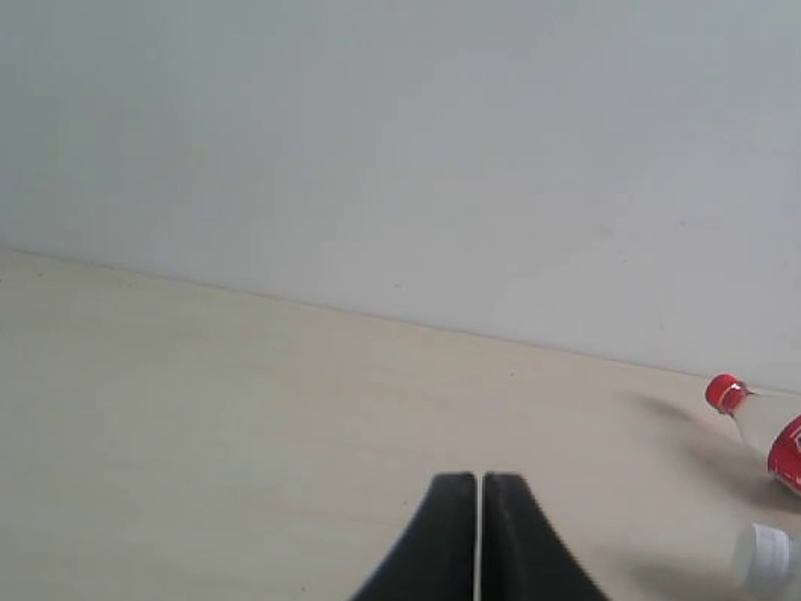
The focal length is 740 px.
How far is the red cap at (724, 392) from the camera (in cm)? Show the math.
Real size: about 2.9 cm
Edge pixels: (711, 380), (738, 404)
Size in the image = sqrt((738 - 711)^2 + (404 - 380)^2) = 36 px
Depth = focal length * real size / size in the image = 740 * 2.9 / 36 = 59.6 cm
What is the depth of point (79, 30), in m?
0.57
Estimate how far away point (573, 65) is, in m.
0.59
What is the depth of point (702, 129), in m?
0.62
